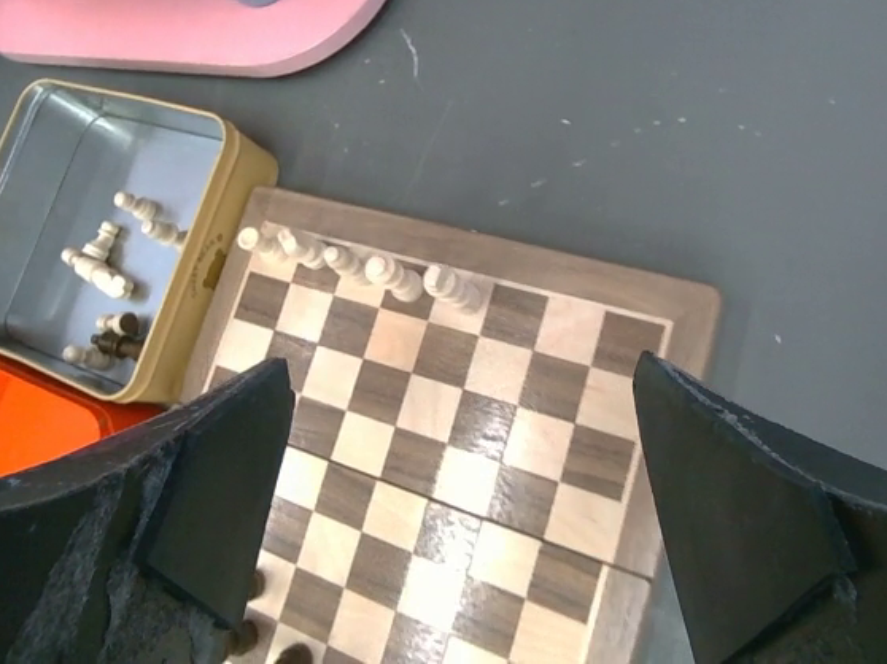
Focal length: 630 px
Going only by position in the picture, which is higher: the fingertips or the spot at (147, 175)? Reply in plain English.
The spot at (147, 175) is higher in the picture.
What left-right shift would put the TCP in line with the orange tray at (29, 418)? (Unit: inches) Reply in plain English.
The lateral shift required before the jaws line up with the orange tray at (29, 418) is 12.3 inches to the left.
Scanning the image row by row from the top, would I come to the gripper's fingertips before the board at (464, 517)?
Yes.
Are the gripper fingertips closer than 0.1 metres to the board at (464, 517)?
No
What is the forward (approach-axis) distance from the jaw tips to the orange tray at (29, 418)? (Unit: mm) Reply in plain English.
Counting only the direction the gripper points, the orange tray at (29, 418) is ahead of the jaw tips by 128 millimetres.
